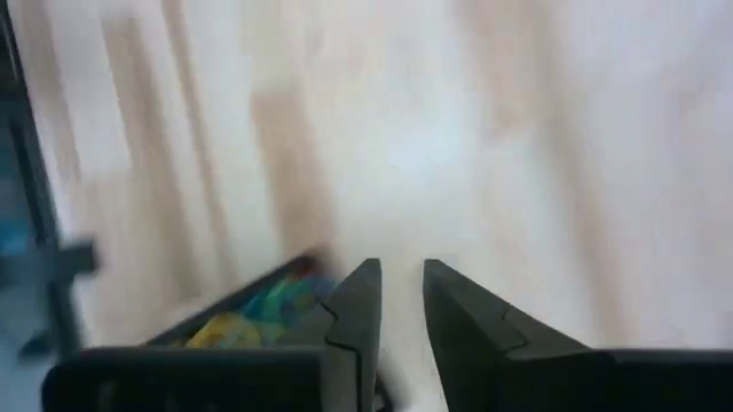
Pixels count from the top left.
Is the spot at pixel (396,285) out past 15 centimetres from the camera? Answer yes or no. Yes
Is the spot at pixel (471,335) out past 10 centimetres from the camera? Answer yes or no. No
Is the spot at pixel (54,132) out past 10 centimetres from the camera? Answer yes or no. Yes
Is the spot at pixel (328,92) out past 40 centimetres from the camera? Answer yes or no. No
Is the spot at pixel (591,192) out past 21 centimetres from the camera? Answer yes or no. Yes
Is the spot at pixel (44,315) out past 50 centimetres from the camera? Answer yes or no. No
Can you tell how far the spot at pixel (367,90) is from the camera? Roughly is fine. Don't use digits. Twenty-seven centimetres
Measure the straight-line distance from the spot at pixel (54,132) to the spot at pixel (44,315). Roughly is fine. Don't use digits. Twelve centimetres
